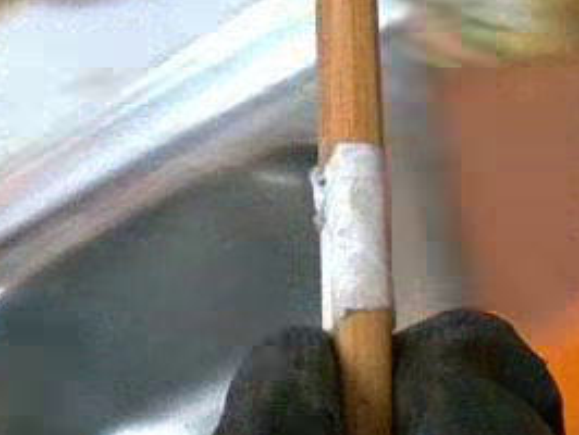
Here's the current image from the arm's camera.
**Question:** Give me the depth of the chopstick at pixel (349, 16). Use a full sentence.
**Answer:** Along the camera's viewing axis, the chopstick at pixel (349, 16) is 12.2 cm out.

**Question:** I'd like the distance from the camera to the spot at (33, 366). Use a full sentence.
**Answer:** By my estimate, the spot at (33, 366) is 54.1 cm from the camera.

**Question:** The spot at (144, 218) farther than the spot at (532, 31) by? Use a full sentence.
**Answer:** With the spot at (532, 31) set to zero depth, the spot at (144, 218) sits at 12.3 cm.

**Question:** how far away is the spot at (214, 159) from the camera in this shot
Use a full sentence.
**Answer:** The camera is separated from the spot at (214, 159) by 47.7 cm.

